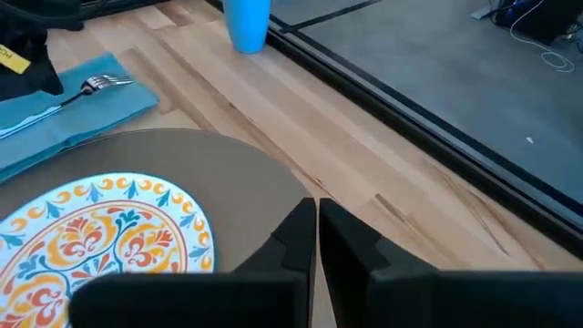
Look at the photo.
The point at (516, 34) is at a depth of 2.541 m.
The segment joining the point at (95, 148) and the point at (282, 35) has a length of 0.337 m.
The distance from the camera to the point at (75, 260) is 0.254 m.
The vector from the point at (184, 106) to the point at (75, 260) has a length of 0.226 m.
